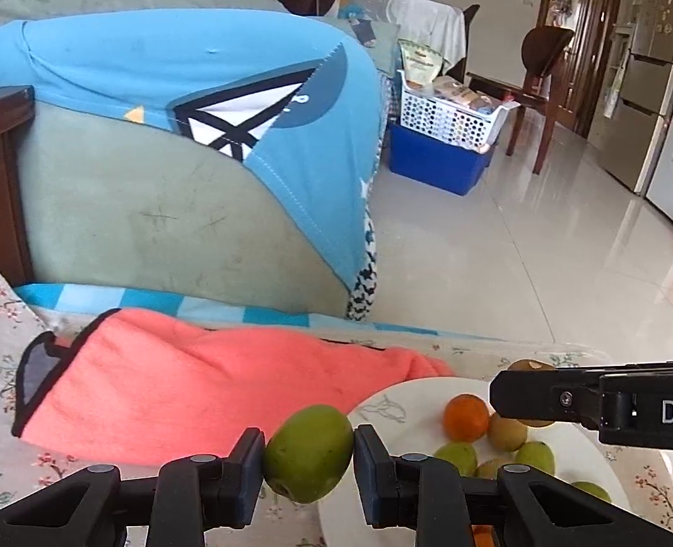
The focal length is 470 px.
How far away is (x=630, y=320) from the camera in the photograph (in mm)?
1195

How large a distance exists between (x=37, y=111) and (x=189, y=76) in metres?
0.156

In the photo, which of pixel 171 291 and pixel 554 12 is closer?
pixel 171 291

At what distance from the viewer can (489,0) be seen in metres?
3.907

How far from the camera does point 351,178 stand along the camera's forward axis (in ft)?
1.195

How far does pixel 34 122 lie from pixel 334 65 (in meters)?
0.269

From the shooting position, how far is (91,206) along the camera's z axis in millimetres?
382

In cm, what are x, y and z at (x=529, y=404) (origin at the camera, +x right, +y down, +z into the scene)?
(7.2, 4.7, 16.0)

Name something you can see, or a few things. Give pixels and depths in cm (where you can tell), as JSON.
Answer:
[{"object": "green round fruit", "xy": [310, 452], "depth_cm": 13.0}, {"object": "white plate", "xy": [395, 412], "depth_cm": 29.6}, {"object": "coral towel", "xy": [199, 387], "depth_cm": 27.2}, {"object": "blue shirt", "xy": [187, 72], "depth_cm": 32.2}, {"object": "brownish fruit", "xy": [506, 431]}]

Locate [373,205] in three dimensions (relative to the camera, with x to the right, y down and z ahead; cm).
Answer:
(12.2, -22.1, 153.3)

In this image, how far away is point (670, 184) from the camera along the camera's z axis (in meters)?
2.296

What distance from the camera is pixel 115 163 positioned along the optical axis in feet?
1.183

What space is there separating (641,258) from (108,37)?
77.38 inches

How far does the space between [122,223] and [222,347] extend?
16.9 cm

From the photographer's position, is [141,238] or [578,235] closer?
[141,238]

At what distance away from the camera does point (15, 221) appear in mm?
370

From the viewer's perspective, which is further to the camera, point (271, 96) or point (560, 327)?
point (560, 327)

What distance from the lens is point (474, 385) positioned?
32.8 cm
